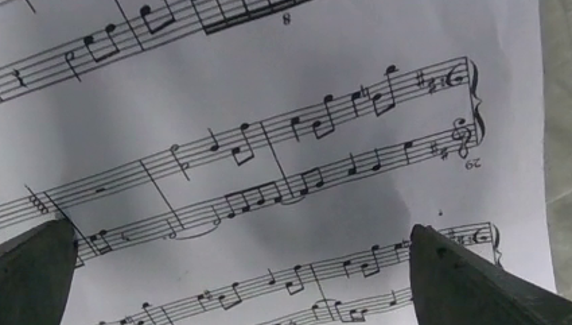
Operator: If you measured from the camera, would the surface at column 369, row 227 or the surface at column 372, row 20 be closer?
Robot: surface at column 372, row 20
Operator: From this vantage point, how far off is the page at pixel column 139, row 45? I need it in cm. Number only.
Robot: 11.7
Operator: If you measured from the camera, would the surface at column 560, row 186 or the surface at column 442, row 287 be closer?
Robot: surface at column 442, row 287
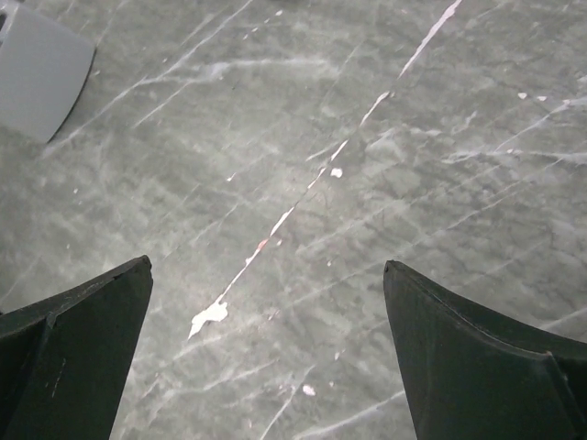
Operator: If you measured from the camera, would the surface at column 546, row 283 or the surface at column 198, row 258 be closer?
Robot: surface at column 546, row 283
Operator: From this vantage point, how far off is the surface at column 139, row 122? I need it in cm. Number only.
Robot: 30.6
